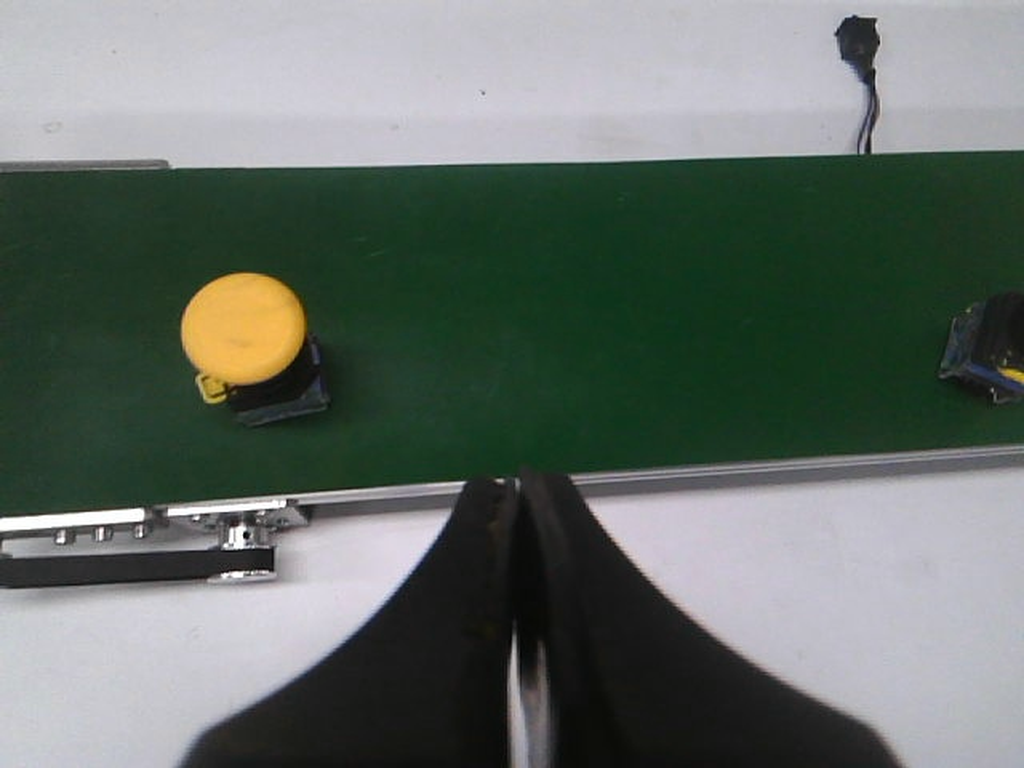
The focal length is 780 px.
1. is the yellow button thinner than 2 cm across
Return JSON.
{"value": false}
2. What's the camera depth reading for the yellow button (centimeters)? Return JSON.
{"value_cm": 26.7}
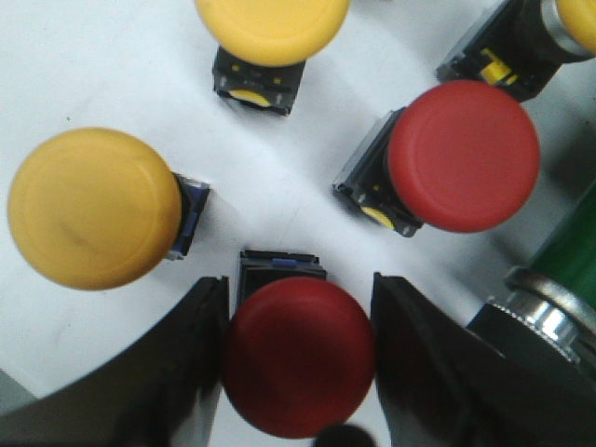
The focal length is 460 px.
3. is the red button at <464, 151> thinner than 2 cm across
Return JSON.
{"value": false}
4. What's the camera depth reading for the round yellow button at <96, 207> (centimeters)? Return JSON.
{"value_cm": 10.4}
